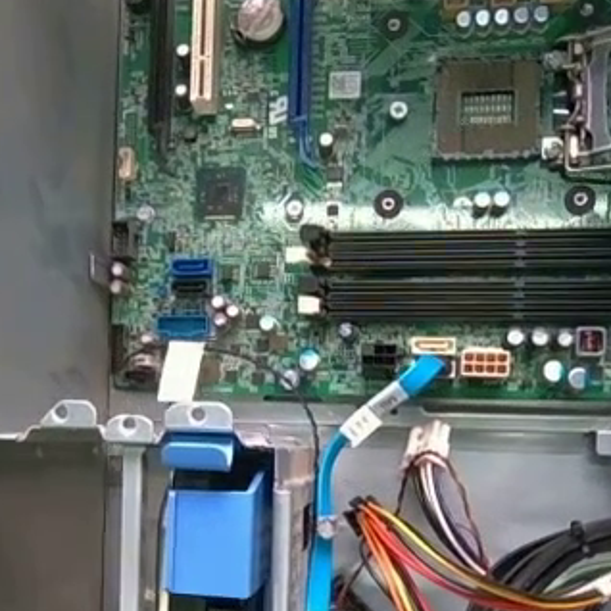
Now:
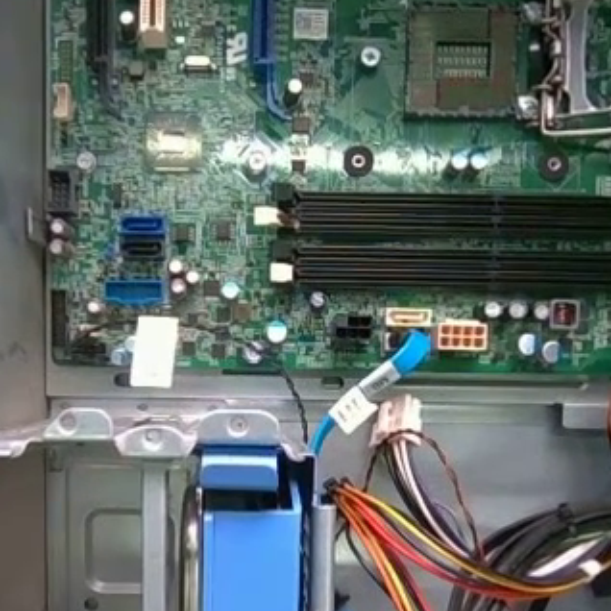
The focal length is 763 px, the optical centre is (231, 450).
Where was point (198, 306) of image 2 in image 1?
[241, 338]
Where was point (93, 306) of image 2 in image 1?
[146, 338]
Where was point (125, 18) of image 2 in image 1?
[180, 90]
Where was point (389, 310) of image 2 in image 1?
[415, 339]
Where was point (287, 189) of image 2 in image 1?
[314, 229]
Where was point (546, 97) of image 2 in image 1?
[570, 136]
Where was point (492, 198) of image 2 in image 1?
[516, 233]
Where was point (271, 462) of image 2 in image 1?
[227, 447]
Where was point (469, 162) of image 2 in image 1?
[493, 200]
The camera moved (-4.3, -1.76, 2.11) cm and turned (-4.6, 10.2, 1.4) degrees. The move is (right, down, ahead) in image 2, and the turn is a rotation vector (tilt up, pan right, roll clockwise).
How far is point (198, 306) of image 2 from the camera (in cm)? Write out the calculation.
Same point in image 1: (241, 338)
Lens distortion: small
Without the rotation = (241, 338) rotated by (4.6, -10.2, -1.4) degrees = (99, 274)
Shift in x = 99 - 198 = -99 px
Pixels from centre = 99 - 231 = -132 px
Depth = (focal length * move right - pixels from centre * move ahead) / shift = (763 * (-4.3) - (-132) * 2.11) / (-99) = (-3280.9 - (-278.52)) / (-99) = -3002.38 / (-99) = 30.3 cm
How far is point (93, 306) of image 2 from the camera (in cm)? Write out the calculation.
Same point in image 1: (146, 338)
Lens distortion: small
Without the rotation = (146, 338) rotated by (4.6, -10.2, -1.4) degrees = (-2, 273)
Shift in x = -2 - 93 = -95 px
Pixels from centre = -2 - 231 = -233 px
Depth = (focal length * move right - pixels from centre * move ahead) / shift = (763 * (-4.3) - (-233) * 2.11) / (-95) = (-3280.9 - (-491.63)) / (-95) = -2789.27 / (-95) = 29.4 cm
